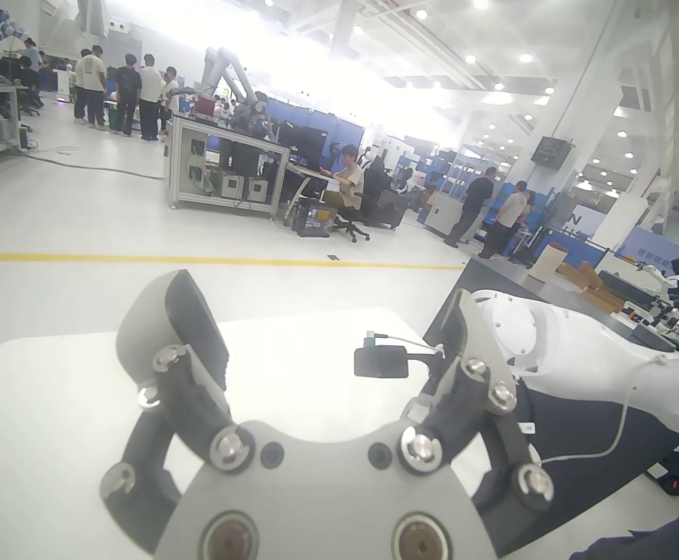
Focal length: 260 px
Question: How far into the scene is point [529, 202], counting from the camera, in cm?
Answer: 484.8 centimeters

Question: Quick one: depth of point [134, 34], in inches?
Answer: 174.9 inches

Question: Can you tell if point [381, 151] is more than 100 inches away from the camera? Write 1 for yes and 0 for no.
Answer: 1

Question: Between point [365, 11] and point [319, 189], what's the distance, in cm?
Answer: 469.6 centimeters

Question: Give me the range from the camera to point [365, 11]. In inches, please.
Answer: 193.5 inches

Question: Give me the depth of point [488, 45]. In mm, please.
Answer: 4893 millimeters

